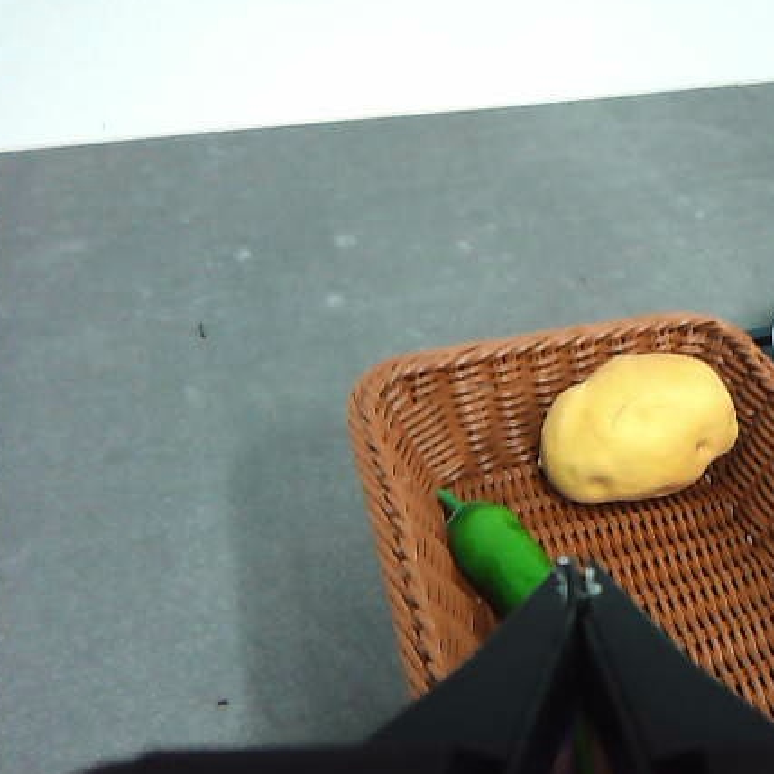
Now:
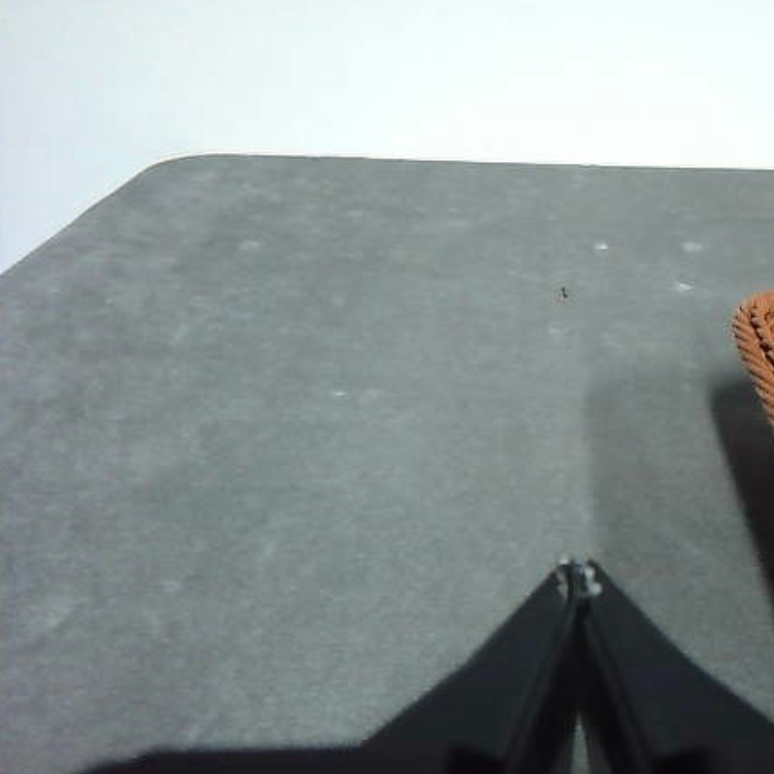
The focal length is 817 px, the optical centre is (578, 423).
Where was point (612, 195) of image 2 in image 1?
[255, 174]
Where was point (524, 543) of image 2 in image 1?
[167, 690]
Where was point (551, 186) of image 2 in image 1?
[182, 170]
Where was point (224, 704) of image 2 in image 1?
out of view
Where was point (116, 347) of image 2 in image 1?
out of view
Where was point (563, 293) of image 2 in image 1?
[201, 332]
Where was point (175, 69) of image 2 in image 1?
out of view
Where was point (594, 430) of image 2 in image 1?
[239, 521]
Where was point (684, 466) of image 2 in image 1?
[334, 546]
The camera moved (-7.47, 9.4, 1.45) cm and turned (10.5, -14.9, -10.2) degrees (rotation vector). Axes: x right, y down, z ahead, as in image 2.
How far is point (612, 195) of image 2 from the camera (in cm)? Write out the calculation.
Same point in image 1: (255, 174)
Lens distortion: small
Corrected for the turn = (255, 174) rotated by (-10.5, 14.9, 10.2) degrees = (521, 310)
Parallax in y = 310 - 195 = 115 px
Pixels from centre = 310 - 423 = -113 px
Depth = (focal length * move down - pixels from centre * move ahead) / parallax = (817 * 9.4 - (-113) * 1.45) / 115 = (7679.8 - (-163.85)) / 115 = 7843.65 / 115 = 68.2 cm
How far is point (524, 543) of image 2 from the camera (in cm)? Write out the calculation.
Same point in image 1: (167, 690)
Lens distortion: small
Corrected for the turn = (167, 690) rotated by (-10.5, 14.9, 10.2) degrees = (337, 772)
Parallax in y = 772 - 543 = 229 px
Pixels from centre = 772 - 423 = 349 px
Depth = (focal length * move down - pixels from centre * move ahead) / parallax = (817 * 9.4 - 349 * 1.45) / 229 = (7679.8 - 506.05) / 229 = 7173.75 / 229 = 31.3 cm
